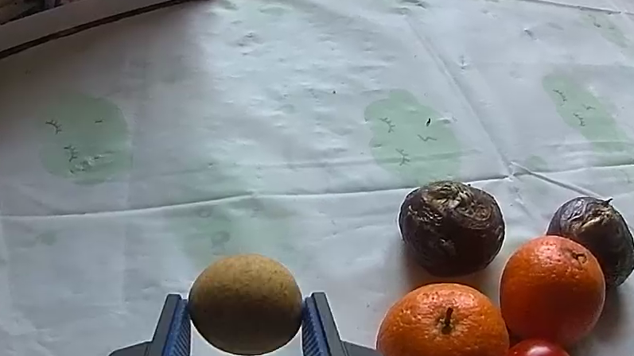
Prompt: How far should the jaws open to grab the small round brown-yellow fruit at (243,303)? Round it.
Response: About 3 centimetres.

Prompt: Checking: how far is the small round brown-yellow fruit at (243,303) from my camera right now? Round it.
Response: About 11 centimetres.

